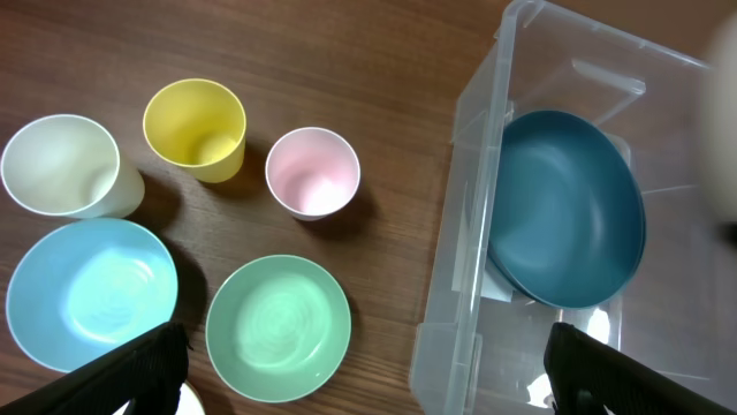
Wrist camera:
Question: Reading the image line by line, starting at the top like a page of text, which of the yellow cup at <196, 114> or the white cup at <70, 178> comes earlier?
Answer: The yellow cup.

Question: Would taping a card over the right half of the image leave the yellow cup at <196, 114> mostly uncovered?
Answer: Yes.

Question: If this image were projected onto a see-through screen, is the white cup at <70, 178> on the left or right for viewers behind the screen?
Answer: Right.

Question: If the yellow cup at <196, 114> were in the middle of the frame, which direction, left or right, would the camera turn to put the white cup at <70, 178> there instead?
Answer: Left.

